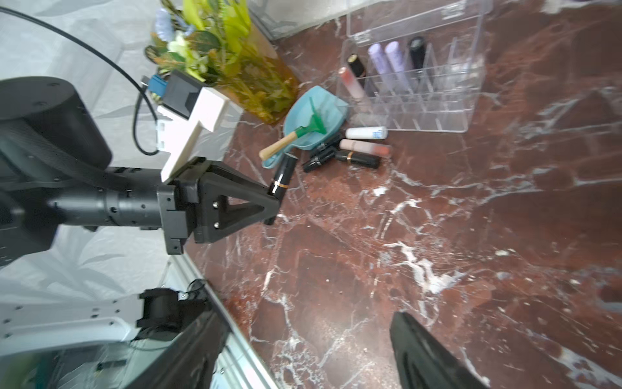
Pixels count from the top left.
Which direction of camera yaw, right or left, would take the organizer located at 428,98 farther from the middle of the image? Return JSON.
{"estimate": "left"}
Which way should I slide the crop box to centre the organizer located at 428,98, left or right? Return JSON.
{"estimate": "right"}
